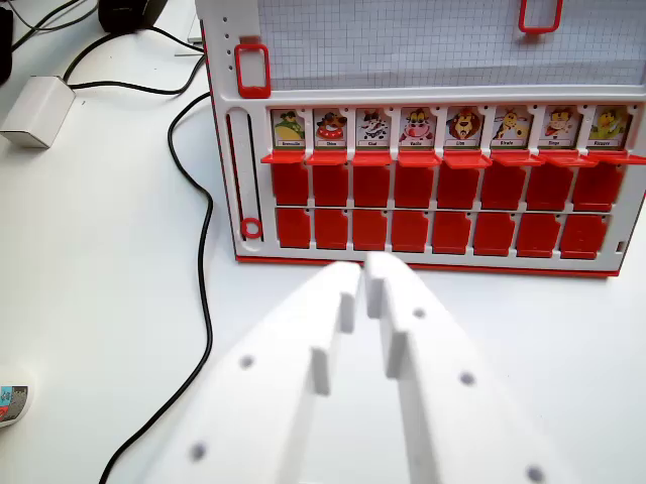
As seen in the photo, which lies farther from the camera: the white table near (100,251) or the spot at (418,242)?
The white table near (100,251)

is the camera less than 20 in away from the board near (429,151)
Yes

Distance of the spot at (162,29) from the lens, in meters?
0.461 m

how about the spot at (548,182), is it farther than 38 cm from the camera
No

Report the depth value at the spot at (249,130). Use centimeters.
26.0 cm

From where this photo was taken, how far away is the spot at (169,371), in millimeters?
267 mm

